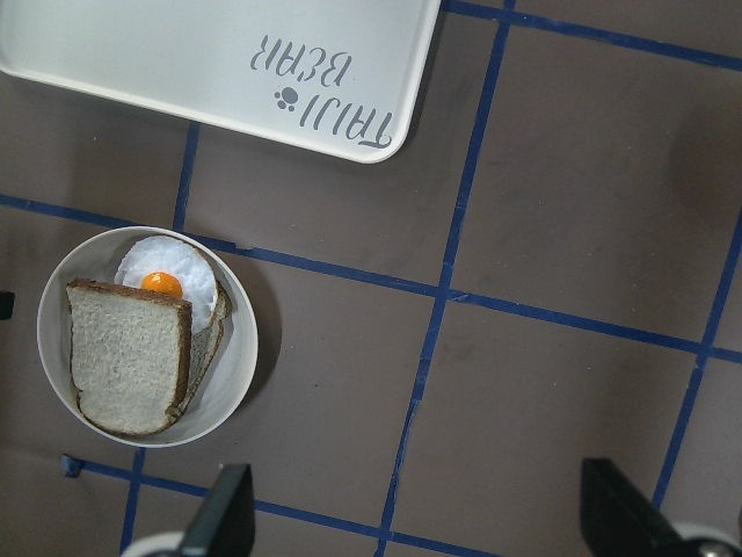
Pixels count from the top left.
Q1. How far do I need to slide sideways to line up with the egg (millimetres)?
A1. 197 left

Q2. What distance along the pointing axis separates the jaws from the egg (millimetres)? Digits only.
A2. 312

